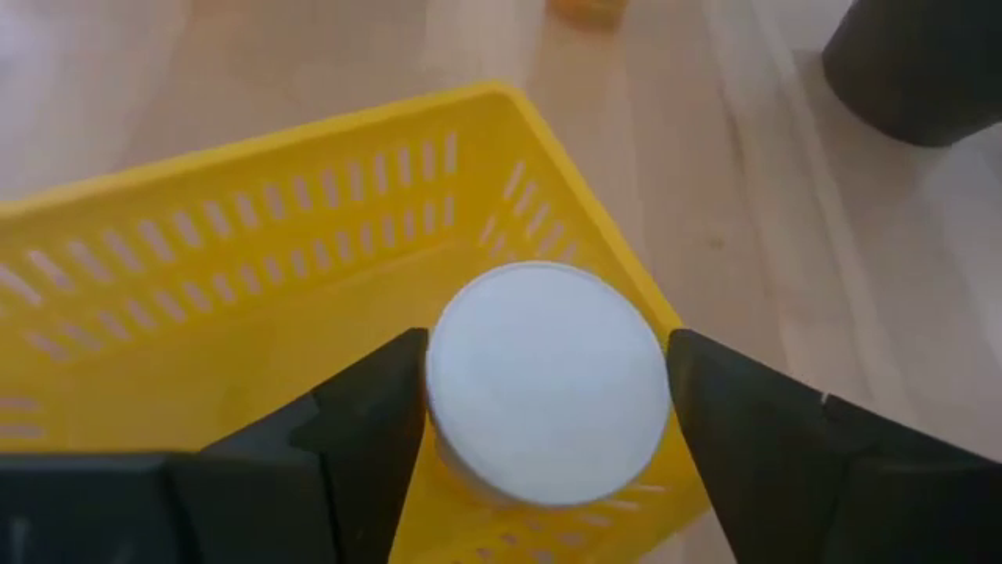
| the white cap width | 4cm |
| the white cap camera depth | 9cm |
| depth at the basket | 13cm |
